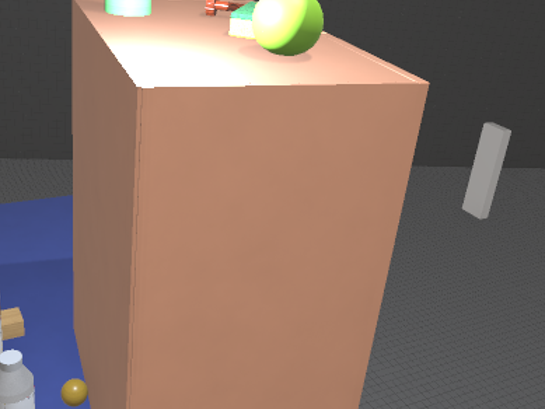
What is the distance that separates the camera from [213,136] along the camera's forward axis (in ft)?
1.937

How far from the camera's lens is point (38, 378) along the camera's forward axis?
1.023 meters

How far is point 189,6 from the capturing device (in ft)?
2.998

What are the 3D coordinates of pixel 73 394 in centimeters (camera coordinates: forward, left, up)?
(96.2, 29.2, -27.8)

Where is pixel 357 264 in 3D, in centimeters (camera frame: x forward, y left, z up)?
(72.7, -9.0, -6.3)

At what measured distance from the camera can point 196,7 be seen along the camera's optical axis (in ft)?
2.982

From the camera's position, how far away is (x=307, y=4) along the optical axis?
661mm

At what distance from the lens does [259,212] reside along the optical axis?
647 mm

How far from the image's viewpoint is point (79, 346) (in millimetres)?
1082

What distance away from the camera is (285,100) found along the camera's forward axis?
23.71 inches

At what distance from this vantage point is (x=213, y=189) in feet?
2.019

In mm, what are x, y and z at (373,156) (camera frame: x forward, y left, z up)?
(670, -99, 49)
